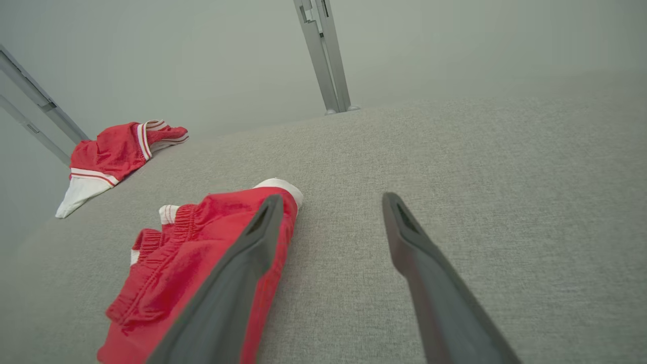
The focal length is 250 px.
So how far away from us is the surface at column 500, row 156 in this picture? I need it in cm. Approximately 24.6 cm.
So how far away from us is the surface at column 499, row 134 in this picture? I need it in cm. Approximately 27.2 cm.
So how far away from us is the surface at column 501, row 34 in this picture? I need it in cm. Approximately 54.1 cm.
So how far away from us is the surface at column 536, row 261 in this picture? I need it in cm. Approximately 17.0 cm.
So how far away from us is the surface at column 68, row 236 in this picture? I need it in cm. Approximately 36.6 cm.
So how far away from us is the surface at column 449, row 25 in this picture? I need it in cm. Approximately 54.7 cm.
